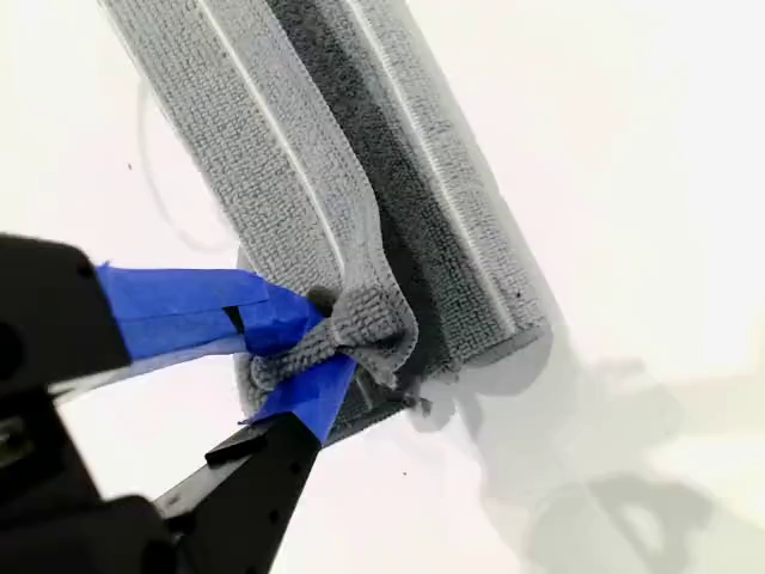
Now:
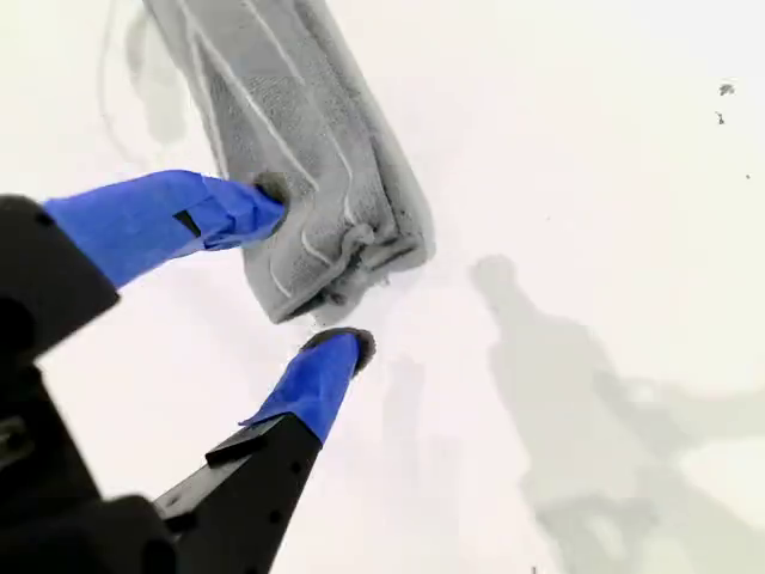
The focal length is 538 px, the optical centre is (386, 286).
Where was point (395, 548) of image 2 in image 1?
out of view
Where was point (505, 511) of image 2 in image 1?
out of view
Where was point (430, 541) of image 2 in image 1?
out of view
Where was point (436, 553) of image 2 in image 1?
out of view
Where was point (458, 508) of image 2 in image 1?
out of view
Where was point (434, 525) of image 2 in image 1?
out of view
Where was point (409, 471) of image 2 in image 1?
out of view
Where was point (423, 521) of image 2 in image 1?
out of view
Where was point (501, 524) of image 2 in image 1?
out of view
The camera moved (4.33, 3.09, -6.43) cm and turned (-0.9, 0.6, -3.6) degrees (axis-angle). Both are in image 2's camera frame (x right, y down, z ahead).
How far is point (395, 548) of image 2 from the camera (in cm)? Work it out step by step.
In image 1: out of view, so can't triangulate
Depth ≈ 26.0 cm
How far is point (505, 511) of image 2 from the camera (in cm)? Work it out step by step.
In image 1: out of view, so can't triangulate
Depth ≈ 22.7 cm
